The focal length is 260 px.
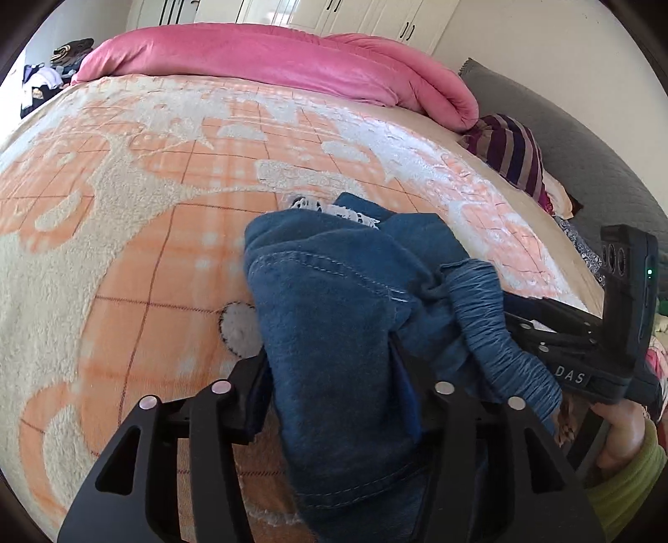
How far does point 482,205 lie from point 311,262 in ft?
1.250

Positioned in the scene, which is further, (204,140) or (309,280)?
(204,140)

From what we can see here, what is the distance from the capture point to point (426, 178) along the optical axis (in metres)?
0.346

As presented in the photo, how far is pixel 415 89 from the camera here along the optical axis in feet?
2.767

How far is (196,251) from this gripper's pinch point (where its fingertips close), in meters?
0.094

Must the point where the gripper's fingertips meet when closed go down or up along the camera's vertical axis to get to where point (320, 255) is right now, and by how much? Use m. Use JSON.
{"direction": "up", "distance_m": 0.044}

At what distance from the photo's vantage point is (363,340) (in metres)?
0.098

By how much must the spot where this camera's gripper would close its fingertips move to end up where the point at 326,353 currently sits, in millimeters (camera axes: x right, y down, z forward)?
(-2, -6, -40)

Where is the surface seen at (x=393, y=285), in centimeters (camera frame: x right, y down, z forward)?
(3.0, 0.5, 12.3)

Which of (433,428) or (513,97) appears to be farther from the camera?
(513,97)

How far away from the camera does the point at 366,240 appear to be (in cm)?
13.2

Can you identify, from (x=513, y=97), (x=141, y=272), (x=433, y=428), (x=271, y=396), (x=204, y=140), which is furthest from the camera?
(x=513, y=97)

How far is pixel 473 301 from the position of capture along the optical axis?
0.405 feet

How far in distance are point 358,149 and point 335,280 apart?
27.5 cm

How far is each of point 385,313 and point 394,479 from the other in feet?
0.240

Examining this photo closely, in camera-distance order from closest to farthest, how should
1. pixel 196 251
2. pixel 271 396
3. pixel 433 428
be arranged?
pixel 433 428 → pixel 271 396 → pixel 196 251

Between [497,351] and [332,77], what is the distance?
0.739 metres

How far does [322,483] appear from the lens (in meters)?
0.070

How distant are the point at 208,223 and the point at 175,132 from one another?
6.44 inches

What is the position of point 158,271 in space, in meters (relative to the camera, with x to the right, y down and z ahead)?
(-0.097, -0.002, 0.119)

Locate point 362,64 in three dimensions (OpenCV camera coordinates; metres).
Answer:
(0.091, -0.639, 0.581)

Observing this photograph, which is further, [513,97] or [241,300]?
[513,97]

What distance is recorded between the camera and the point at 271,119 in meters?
0.300

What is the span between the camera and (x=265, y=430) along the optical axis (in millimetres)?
93

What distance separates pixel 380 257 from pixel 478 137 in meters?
1.048

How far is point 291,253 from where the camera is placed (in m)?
0.108

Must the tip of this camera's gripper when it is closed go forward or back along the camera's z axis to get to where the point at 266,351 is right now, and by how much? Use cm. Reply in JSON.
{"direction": "back", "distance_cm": 3.7}
